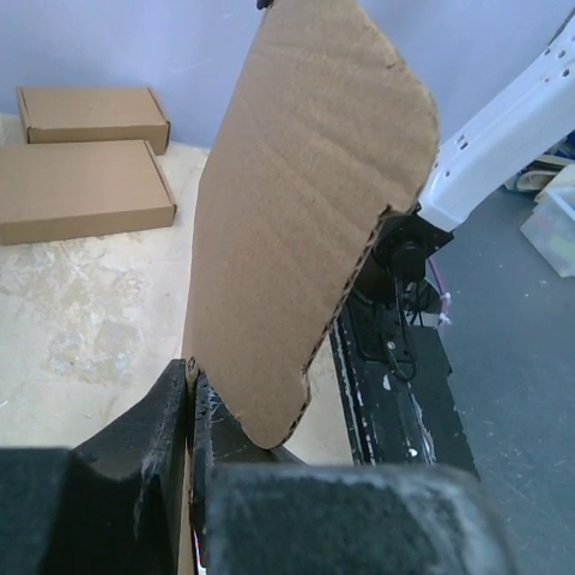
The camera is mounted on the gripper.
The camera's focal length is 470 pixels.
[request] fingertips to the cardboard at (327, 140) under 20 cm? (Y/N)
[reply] Y.
